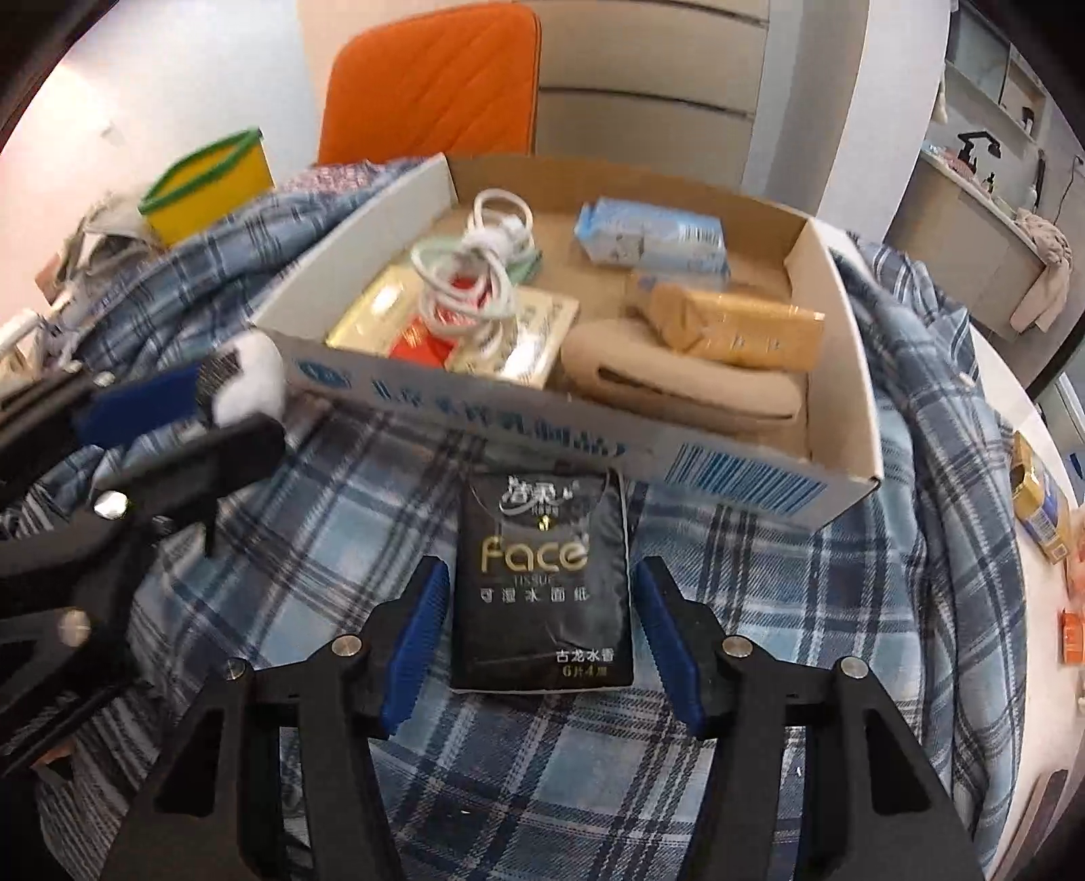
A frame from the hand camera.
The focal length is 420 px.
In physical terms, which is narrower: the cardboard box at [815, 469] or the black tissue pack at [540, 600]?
the black tissue pack
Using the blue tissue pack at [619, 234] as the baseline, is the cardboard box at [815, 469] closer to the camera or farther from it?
closer
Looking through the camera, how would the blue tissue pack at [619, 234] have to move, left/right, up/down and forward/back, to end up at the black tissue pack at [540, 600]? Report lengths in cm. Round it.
left by 4 cm, then down by 15 cm, then back by 8 cm
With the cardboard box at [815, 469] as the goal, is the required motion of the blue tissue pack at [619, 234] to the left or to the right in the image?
right
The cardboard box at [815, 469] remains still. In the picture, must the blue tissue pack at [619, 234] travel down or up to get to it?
down
